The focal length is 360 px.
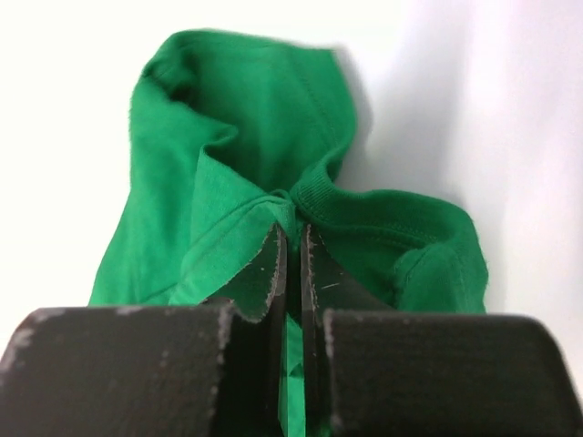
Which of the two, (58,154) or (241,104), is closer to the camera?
(241,104)

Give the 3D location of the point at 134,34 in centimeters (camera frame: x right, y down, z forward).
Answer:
(-9.4, -10.8, 20.4)

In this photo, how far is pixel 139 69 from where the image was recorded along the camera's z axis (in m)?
0.205

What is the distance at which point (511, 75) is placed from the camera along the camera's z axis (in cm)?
13.4

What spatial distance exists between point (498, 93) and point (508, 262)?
0.216ft

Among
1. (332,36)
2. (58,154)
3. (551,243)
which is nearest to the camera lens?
(551,243)

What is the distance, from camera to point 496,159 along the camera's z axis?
0.137 m

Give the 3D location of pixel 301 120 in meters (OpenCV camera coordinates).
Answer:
(0.002, -0.046, 0.164)

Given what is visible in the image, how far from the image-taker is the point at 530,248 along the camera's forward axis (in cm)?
13.5

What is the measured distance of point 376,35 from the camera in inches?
6.01

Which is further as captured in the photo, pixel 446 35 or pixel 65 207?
pixel 65 207

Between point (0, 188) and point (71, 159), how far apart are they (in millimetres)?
84

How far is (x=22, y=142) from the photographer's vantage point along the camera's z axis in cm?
25.3

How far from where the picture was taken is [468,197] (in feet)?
0.467

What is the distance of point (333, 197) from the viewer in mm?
147

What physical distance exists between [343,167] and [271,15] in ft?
0.274

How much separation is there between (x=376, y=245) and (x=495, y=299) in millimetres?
51

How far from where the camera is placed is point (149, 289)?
7.70 inches

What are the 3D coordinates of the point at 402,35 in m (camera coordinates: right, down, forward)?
(0.045, -0.078, 0.149)

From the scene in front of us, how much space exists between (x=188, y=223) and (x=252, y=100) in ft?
0.229

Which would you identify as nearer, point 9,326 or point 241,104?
point 241,104

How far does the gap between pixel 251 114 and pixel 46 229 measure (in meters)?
0.183

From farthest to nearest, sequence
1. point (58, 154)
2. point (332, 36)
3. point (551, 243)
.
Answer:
point (58, 154), point (332, 36), point (551, 243)
